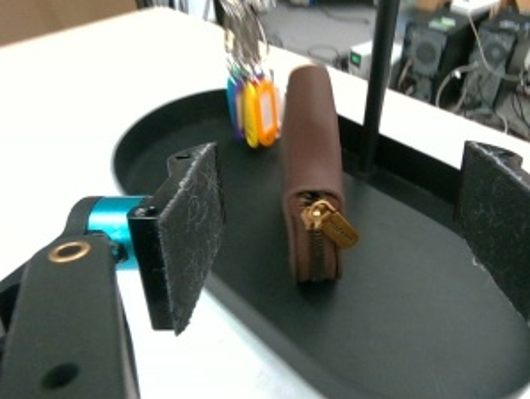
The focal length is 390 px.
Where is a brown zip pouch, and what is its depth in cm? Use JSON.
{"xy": [313, 182], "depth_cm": 15.2}
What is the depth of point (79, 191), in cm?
27.0
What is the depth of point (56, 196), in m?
0.266
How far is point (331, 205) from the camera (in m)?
0.153
